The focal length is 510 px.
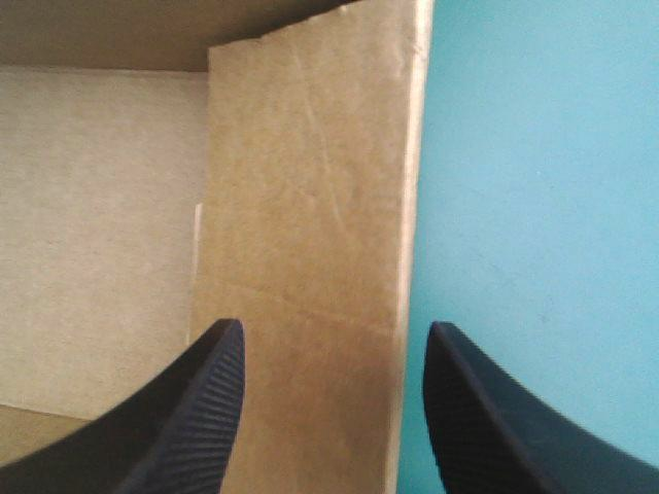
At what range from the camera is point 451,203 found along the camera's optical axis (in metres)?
0.255

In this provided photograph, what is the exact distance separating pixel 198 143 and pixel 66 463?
0.740 ft

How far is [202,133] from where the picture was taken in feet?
0.901

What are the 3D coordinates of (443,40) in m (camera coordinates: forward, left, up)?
(0.269, -0.060, 0.096)

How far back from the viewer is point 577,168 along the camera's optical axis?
0.248 meters

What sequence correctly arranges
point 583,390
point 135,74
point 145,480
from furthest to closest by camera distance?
point 135,74, point 583,390, point 145,480

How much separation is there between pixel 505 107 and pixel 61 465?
24.6cm

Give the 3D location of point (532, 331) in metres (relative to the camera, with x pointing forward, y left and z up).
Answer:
(0.240, -0.096, -0.051)

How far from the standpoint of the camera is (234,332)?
0.110 metres

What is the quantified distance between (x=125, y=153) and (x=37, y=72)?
74mm

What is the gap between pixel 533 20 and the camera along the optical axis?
0.263 meters

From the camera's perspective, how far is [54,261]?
276 millimetres

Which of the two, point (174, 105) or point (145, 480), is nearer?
point (145, 480)

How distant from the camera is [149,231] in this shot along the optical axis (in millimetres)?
271

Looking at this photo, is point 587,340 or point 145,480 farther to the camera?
point 587,340

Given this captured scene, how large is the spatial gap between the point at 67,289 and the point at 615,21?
1.029ft

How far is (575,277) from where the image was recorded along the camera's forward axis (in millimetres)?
241
